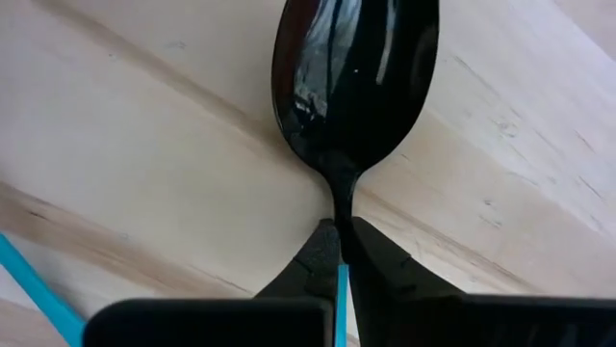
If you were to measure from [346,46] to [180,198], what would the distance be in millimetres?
69

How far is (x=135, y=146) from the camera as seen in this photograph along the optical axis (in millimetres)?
93

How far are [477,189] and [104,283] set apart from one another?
0.449 ft

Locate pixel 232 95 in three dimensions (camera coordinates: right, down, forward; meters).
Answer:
(-0.023, -0.023, 0.090)

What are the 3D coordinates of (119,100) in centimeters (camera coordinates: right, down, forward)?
(-5.4, -2.2, 8.8)

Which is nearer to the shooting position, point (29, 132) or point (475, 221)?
point (29, 132)

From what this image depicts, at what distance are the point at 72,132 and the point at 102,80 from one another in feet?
0.061

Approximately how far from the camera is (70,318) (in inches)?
4.28

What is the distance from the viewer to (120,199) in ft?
0.324

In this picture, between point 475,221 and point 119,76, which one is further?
point 475,221

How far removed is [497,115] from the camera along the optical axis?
10.0 cm

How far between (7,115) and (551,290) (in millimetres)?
204

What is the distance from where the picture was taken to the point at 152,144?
0.093 m

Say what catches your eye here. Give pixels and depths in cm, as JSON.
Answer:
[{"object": "spoon", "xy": [355, 87], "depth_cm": 9.0}]

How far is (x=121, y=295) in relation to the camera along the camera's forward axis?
113 mm

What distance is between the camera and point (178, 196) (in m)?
0.100

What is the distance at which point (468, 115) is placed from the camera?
0.324 ft
